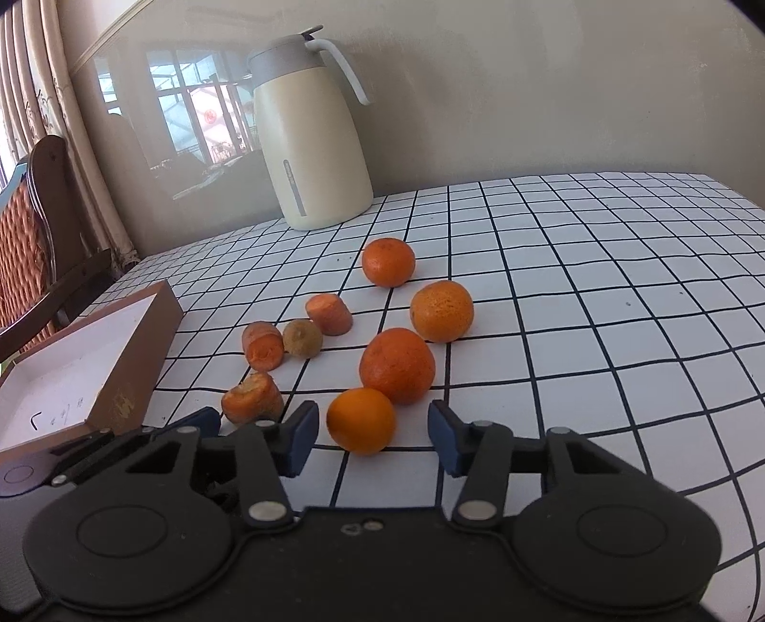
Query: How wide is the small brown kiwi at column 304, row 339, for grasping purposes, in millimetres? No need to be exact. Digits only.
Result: 26
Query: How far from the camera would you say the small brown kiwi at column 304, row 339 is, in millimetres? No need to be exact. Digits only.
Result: 228
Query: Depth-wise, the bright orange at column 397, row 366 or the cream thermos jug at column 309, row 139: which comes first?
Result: bright orange
